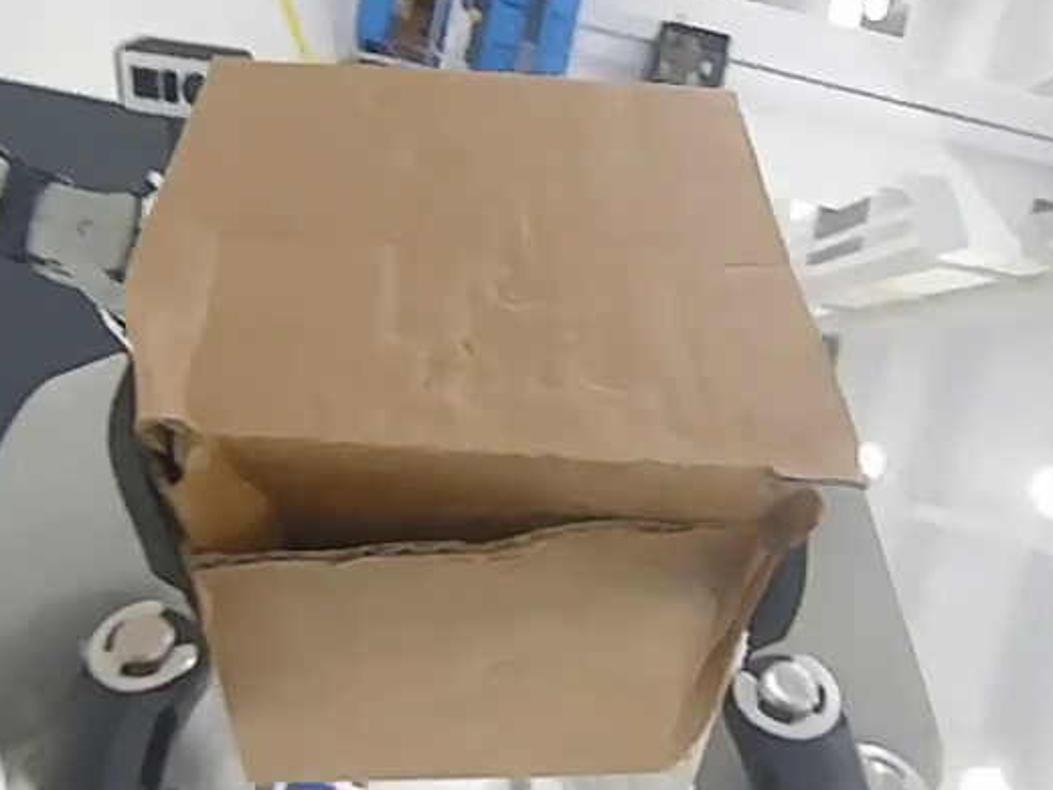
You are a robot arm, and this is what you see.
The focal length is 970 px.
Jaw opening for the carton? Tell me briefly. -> I'd put it at 0.073 meters.
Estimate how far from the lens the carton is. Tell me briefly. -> It's 0.105 meters away.
